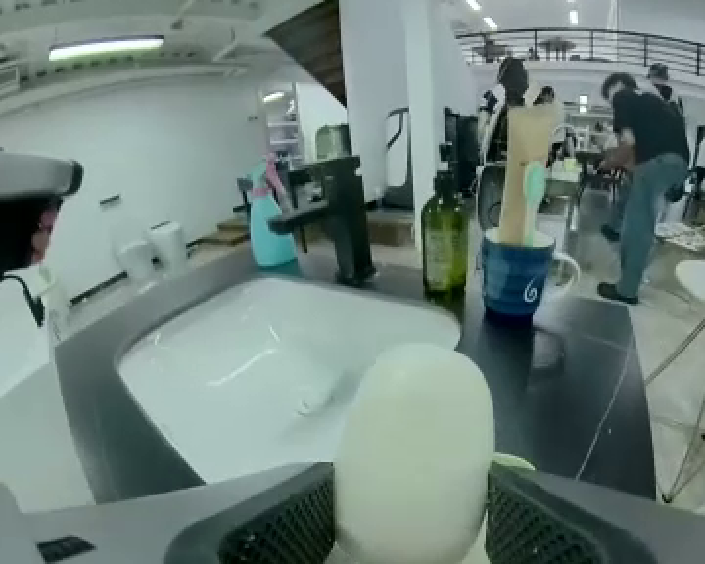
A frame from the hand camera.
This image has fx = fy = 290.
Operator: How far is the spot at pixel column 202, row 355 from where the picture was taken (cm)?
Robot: 34.3 cm
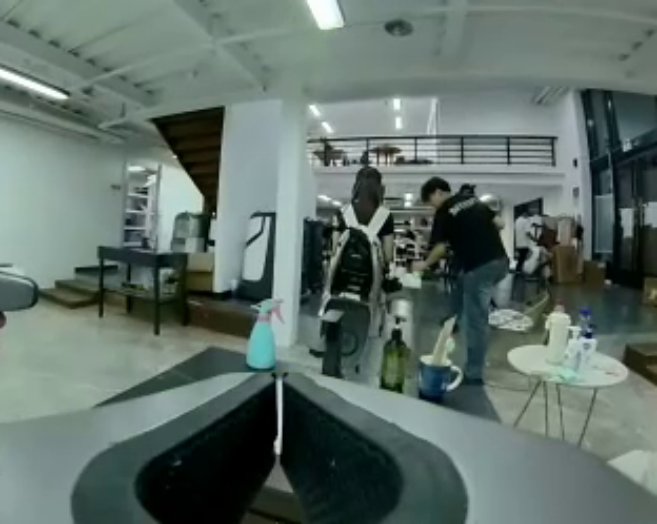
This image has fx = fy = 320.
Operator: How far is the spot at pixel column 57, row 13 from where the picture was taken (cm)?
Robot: 156.9 cm
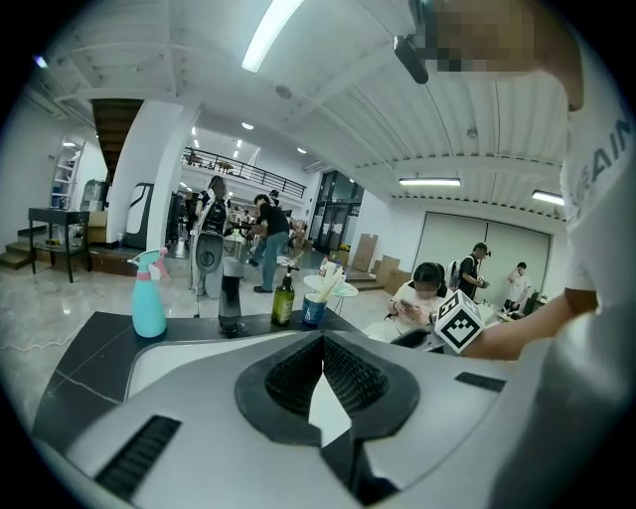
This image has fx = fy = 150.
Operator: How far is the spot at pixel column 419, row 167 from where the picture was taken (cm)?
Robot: 222.5 cm
